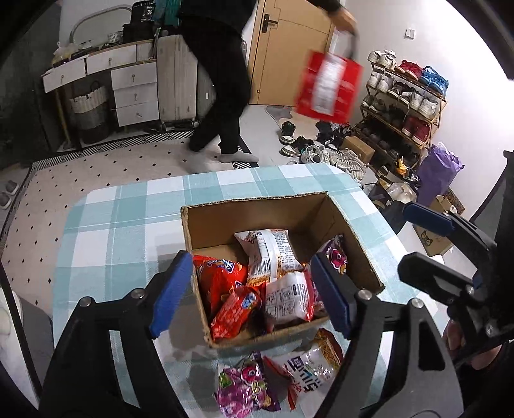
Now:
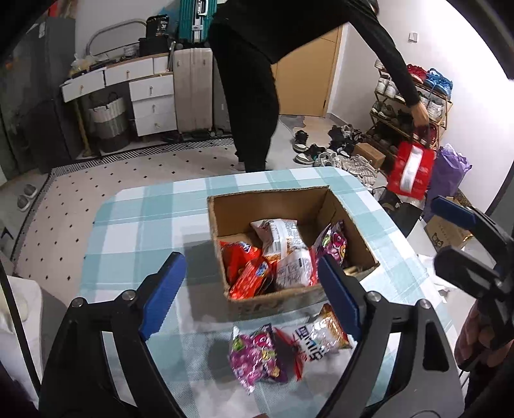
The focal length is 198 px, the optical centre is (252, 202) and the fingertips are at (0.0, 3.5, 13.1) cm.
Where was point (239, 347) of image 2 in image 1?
[226, 383]
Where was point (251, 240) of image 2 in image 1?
[234, 253]
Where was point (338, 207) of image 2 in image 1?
[337, 218]
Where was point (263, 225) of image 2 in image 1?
[249, 237]
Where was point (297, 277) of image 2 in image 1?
[291, 307]
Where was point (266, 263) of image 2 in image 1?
[254, 294]
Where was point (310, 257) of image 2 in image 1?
[306, 282]
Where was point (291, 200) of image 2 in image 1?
[282, 208]
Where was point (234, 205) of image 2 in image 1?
[214, 215]
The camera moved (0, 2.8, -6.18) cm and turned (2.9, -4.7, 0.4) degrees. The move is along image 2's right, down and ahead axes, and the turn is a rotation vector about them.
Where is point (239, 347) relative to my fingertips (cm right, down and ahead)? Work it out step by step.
In image 1: (226, 383)
Lens distortion: too large to triangulate
Depth by eye ≈ 20.7 cm
Right of the camera ≈ -1.6 cm
Down from the camera ≈ 18.9 cm
Offset = (right, down, depth) - fingertips = (-1.6, 18.9, 20.7) - (0.0, 3.5, 13.1) = (-1.6, 15.4, 7.6) cm
Between the fingers? no
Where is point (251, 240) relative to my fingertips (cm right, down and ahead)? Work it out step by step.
In image 1: (234, 253)
Lens distortion: small
With the camera's turn undone = (234, 253) rotated by (-2.9, 4.7, -0.4) degrees = (251, 264)
Shift in y = 264 - 240 = 24 px
Pixels from centre = 264 - 202 = 62 px
Depth = (focal length · move down - pixels from centre · move ahead) / shift = (198 · 2.8 - 62 · (-6.18)) / 24 = (554.4 - (-383.16)) / 24 = 937.56 / 24 = 39.1 cm
Right of the camera ≈ -0.3 cm
Down from the camera ≈ 7.6 cm
Offset = (right, down, depth) - fingertips = (-0.3, 7.6, 39.1) - (0.0, 3.5, 13.1) = (-0.3, 4.1, 26.0) cm
Between the fingers? no
